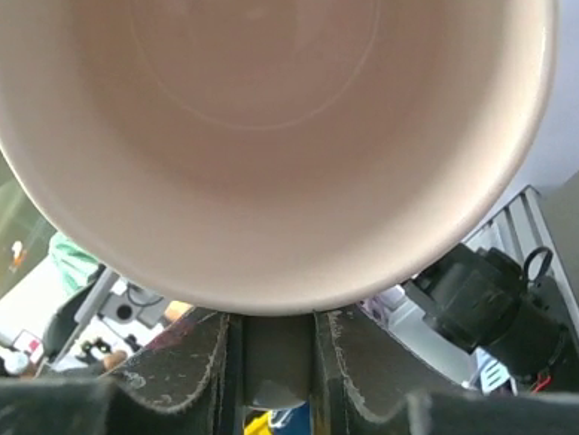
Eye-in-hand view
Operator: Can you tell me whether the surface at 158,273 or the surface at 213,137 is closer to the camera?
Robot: The surface at 158,273.
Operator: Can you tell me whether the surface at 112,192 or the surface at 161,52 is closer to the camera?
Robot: The surface at 112,192.
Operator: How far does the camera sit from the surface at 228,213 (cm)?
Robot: 11.9 centimetres.
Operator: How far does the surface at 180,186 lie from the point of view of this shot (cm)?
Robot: 12.1 centimetres.
